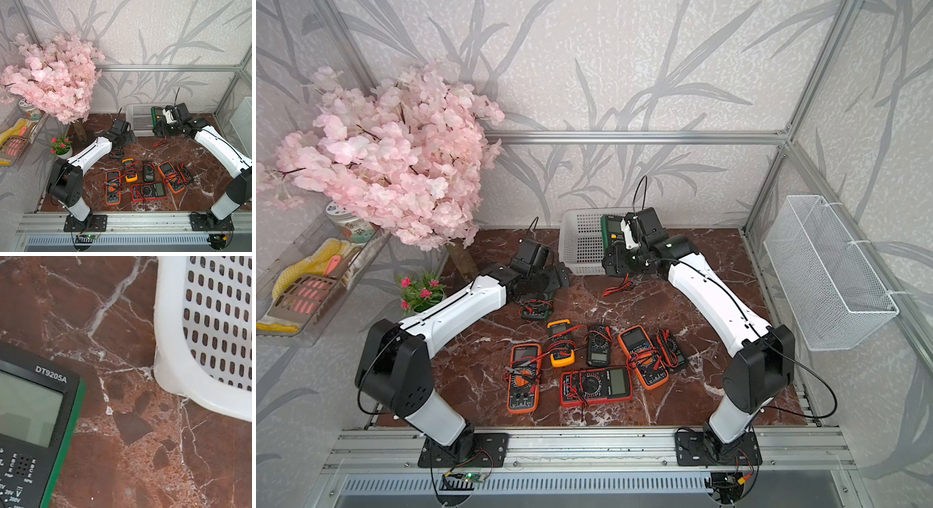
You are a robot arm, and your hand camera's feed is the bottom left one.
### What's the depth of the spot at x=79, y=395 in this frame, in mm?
209 millimetres

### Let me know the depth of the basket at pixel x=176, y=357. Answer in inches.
5.7 inches

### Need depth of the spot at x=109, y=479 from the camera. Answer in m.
0.226 metres

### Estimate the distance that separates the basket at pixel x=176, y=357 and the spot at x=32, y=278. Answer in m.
0.147 metres

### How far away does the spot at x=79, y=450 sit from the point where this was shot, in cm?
22.5 centimetres

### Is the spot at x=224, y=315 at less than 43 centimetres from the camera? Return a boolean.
True

